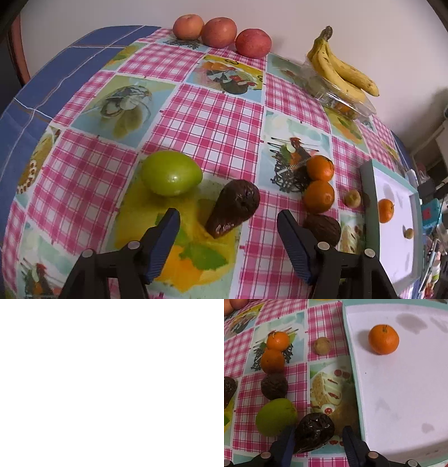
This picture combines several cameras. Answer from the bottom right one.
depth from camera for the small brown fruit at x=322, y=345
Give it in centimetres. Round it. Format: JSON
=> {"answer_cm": 17}
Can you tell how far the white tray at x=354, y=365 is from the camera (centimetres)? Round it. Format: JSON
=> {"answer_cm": 14}
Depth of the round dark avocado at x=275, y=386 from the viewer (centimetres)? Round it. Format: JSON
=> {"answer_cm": 16}
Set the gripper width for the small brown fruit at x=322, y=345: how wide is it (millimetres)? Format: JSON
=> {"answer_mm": 25}
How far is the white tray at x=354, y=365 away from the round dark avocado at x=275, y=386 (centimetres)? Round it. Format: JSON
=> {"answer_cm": 9}
